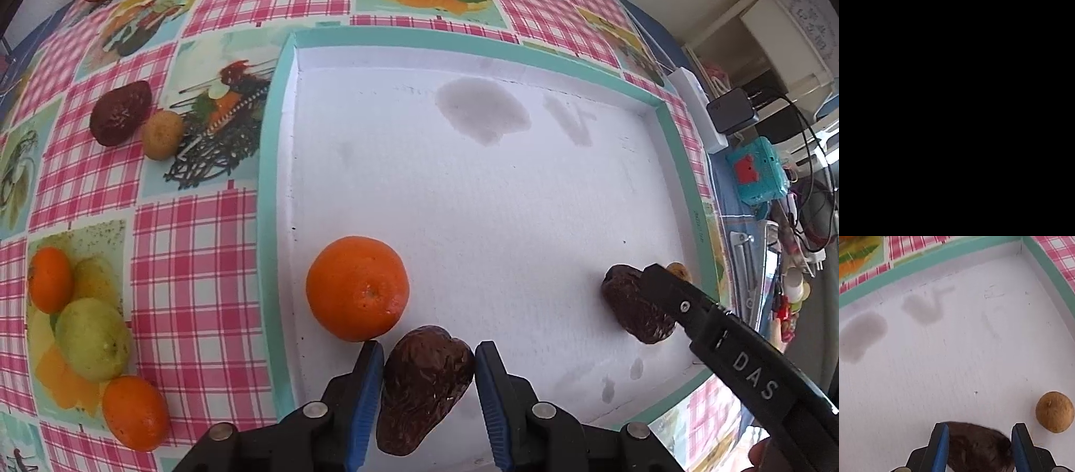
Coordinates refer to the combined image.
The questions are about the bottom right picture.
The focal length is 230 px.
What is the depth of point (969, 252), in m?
0.19
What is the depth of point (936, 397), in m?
0.16
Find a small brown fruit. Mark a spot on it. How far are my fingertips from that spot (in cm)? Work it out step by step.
Where the fingertips would meet: pixel (979, 434), depth: about 12.9 cm
Small brown fruit: pixel (1055, 412), depth: about 13.1 cm
Forward = object depth - fingertip depth = 13.1 - 12.9 = 0.2 cm
Right of the fingertips: about 4.5 cm
Down from the fingertips: about -1.2 cm
Distance = sqrt(forward^2 + right^2 + down^2) = sqrt(0.2^2 + 4.5^2 + (-1.2)^2) = 4.7 cm
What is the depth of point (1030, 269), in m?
0.19
